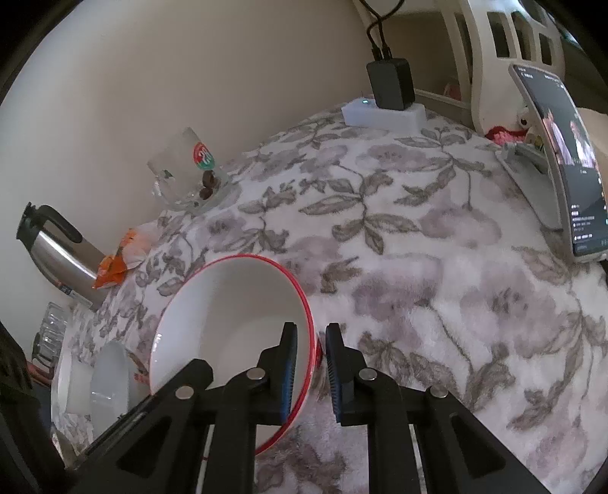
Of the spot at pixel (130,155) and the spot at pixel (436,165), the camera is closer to the spot at pixel (436,165).
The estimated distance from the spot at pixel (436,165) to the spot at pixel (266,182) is 8.0 in.
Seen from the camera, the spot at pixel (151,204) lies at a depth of 16.4 in.
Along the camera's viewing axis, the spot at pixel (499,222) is 5.4 in out.
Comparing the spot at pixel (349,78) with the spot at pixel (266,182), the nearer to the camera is the spot at pixel (266,182).
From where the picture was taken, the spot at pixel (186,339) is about 5.6 in away.
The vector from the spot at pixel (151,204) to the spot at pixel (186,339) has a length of 16.7 in.
